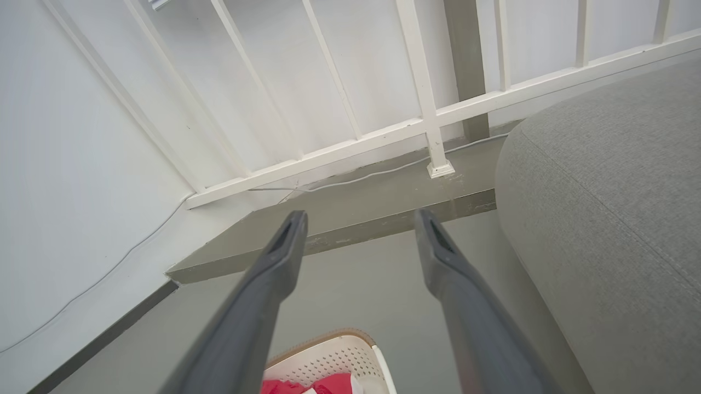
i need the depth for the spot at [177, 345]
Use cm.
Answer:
It's 76.4 cm away.
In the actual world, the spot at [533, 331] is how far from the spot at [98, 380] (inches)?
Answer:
46.0 in
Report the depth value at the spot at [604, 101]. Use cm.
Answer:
Estimated at 35.0 cm.
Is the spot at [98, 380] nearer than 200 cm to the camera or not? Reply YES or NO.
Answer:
YES
